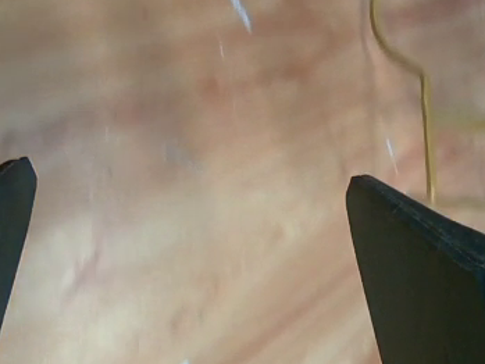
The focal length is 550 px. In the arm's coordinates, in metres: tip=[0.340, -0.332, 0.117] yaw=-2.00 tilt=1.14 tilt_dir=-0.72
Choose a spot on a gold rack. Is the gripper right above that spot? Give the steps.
Gold rack: at (475, 124)
Spot straight below the gripper: (67, 191)
Gap right in the image: about 0.315 m
Gap up in the image: about 0.063 m
Image right, in the arm's axes = (cos(yaw), sin(yaw)) = (cos(-2.00), sin(-2.00)) = (-0.416, -0.909)
Image up, in the arm's axes = (-sin(yaw), cos(yaw)) = (0.909, -0.416)
Move = gap right * image right + gap up * image up = 0.315 * (-0.416, -0.909) + 0.063 * (0.909, -0.416) = (-0.074, -0.313) m
New position = tip + move = (0.340, -0.332) + (-0.074, -0.313) = (0.266, -0.645) m
Length of the move = sqrt((-0.074)^2 + (-0.313)^2) = 0.322 m
Lined up (within 0.02 m)? 0.322 >= 0.02, so no
